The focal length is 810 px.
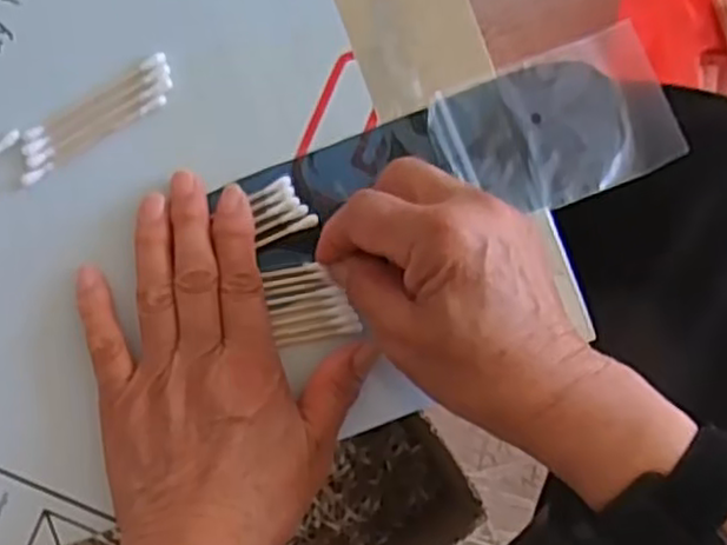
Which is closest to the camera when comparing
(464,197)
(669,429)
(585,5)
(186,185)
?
(669,429)

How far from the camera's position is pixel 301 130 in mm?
374

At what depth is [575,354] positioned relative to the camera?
301mm

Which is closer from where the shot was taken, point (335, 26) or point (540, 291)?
point (540, 291)

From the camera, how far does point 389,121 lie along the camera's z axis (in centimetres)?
37.8

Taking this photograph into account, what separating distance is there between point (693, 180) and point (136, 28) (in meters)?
0.256

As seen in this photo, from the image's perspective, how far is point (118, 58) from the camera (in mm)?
366

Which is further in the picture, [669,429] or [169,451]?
[169,451]

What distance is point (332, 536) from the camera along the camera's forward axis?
719 millimetres

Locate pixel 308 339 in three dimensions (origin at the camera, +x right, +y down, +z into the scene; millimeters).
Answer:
(-25, 30, 362)

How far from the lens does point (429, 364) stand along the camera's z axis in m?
0.301

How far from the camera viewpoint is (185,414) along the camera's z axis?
12.68 inches

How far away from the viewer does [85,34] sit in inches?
14.42

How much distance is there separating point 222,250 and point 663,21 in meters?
0.545

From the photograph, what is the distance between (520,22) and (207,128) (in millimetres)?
578

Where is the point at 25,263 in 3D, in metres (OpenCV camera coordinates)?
(-0.149, -0.004, 0.349)

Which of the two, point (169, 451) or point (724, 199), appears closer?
point (169, 451)

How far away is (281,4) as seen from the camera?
1.244 ft

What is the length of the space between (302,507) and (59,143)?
0.625ft

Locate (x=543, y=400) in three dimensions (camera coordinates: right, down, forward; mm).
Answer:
(63, 46, 289)

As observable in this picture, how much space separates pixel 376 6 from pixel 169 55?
9.5 cm

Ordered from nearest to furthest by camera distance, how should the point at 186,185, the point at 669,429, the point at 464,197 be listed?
the point at 669,429 < the point at 464,197 < the point at 186,185

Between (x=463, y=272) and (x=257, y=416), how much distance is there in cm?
10.1
